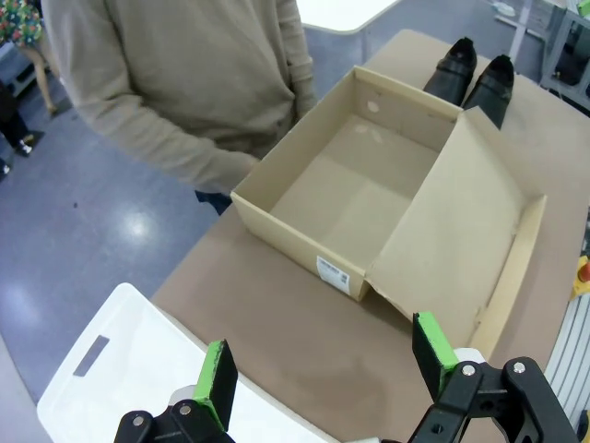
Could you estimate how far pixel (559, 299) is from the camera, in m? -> Depth: 0.430 m.
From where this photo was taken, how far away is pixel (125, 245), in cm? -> It's about 171.6 cm away.
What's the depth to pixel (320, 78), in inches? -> About 78.5 in from the camera.
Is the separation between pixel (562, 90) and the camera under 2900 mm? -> yes
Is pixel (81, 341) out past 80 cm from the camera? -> no
